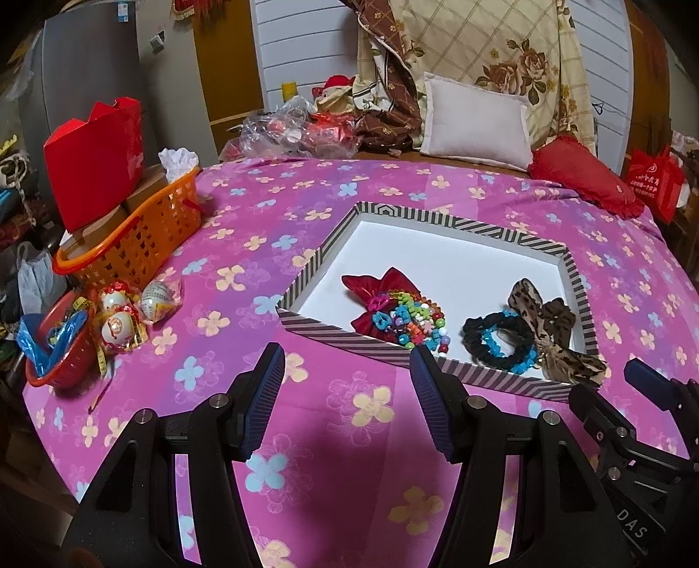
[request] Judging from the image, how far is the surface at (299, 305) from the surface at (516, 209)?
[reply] Around 438 millimeters.
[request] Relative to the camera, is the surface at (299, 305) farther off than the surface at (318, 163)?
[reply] No
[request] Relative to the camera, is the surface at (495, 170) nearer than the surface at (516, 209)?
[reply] No
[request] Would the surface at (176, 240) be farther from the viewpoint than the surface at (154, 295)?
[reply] Yes
